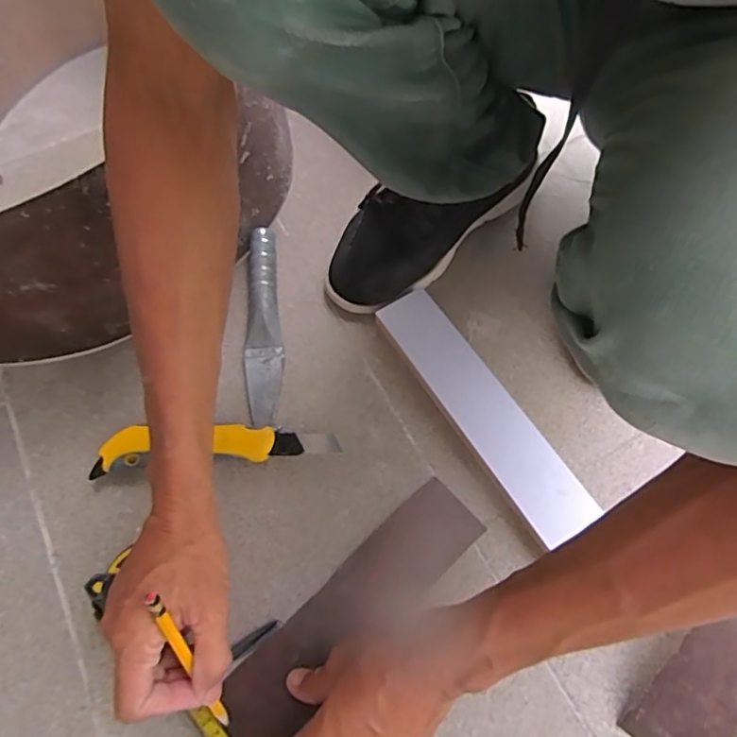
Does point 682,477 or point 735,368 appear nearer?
point 735,368

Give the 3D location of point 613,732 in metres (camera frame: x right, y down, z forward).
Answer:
(0.171, 0.254, 0.391)

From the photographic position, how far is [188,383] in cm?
34.4

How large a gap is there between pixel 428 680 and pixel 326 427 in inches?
8.72

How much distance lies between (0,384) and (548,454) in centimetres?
49.4

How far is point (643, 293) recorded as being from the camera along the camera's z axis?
0.547 ft

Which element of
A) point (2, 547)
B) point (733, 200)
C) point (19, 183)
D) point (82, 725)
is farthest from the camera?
point (19, 183)

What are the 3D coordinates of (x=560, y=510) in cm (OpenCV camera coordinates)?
(14.7, 10.9, 43.1)

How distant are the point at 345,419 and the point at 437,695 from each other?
0.753 feet

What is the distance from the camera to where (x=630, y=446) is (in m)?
0.472

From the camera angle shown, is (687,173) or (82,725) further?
(82,725)

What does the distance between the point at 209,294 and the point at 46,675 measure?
12.48 inches

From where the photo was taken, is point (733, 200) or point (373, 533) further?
point (373, 533)

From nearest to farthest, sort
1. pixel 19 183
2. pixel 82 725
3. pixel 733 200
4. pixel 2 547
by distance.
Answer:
1. pixel 733 200
2. pixel 82 725
3. pixel 2 547
4. pixel 19 183

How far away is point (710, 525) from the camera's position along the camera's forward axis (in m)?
0.232

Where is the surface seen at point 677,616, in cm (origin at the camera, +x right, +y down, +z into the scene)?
(13.7, 11.0, 24.9)

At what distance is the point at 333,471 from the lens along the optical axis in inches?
18.61

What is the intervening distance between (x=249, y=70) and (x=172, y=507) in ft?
0.843

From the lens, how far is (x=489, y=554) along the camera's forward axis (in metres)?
0.443

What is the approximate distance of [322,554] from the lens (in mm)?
444

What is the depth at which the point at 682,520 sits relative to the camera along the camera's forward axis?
24.1 cm

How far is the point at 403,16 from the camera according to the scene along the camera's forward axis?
21.4 centimetres

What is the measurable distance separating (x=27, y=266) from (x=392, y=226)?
0.299 meters
